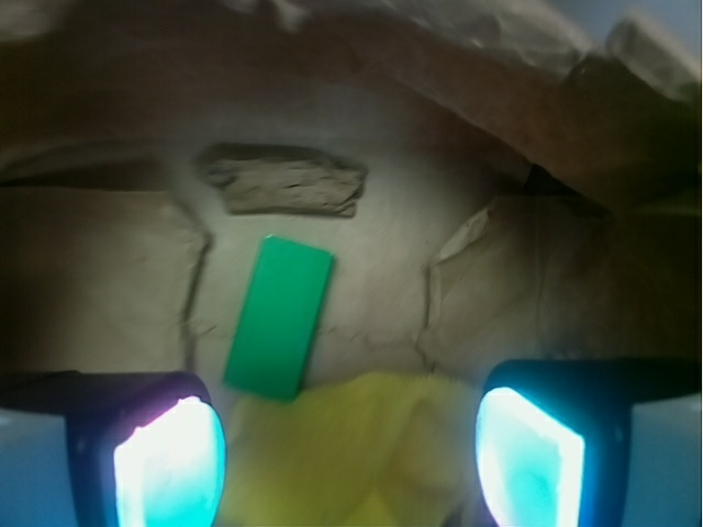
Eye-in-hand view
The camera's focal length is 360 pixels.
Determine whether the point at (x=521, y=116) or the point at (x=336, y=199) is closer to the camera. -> The point at (x=521, y=116)
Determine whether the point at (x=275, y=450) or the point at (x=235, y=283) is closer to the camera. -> The point at (x=275, y=450)
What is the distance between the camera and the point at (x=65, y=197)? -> 14.2 cm
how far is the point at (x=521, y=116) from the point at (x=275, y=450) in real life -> 12.6 cm
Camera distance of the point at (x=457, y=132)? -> 14.7 cm
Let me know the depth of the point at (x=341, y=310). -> 15.5 cm
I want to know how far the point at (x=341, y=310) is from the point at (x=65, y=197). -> 12.4 cm
